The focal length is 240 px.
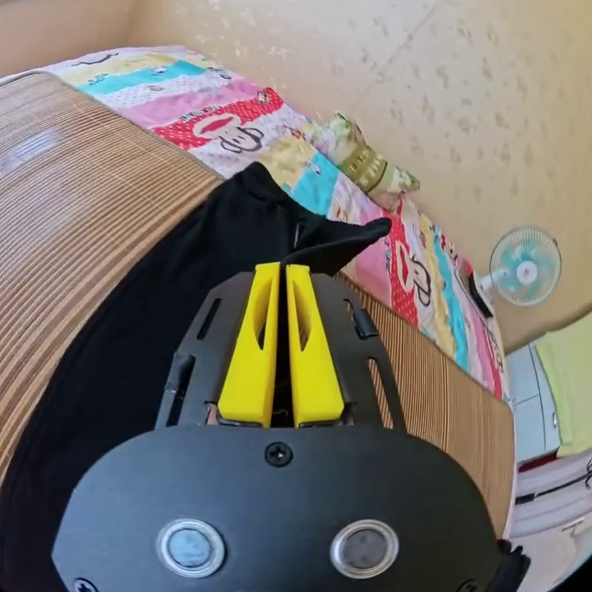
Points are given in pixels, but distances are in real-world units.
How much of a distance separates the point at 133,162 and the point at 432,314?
0.898 meters

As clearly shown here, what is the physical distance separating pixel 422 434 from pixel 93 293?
66.7 centimetres

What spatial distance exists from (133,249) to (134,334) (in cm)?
13.1

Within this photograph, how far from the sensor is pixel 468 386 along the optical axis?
0.661 m

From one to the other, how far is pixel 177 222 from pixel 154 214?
0.140 ft

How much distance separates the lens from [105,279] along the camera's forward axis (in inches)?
10.30

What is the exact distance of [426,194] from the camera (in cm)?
102.9

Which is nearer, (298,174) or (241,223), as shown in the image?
(241,223)

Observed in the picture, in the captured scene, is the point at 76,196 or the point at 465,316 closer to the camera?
the point at 76,196

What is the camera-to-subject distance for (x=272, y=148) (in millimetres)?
645

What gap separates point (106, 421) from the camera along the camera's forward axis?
20.0 centimetres

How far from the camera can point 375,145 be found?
3.108 feet

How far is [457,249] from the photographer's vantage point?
1.173 metres

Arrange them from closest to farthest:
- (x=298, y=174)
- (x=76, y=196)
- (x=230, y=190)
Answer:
(x=76, y=196) → (x=230, y=190) → (x=298, y=174)

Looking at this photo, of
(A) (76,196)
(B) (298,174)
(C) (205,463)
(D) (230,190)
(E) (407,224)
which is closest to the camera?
(C) (205,463)

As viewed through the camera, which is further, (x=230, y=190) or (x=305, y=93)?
(x=305, y=93)

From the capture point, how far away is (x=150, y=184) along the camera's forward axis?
36.0cm

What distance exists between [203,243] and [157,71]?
0.852 m

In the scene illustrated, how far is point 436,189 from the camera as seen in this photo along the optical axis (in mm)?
996

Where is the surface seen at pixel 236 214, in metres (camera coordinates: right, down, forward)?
(-0.112, -0.152, 0.423)

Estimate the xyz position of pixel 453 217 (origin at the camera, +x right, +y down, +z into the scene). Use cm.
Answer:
(84.0, -38.9, 106.1)

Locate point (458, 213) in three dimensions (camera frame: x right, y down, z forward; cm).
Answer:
(86.1, -40.2, 103.9)

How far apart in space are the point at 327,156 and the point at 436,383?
2.759 ft
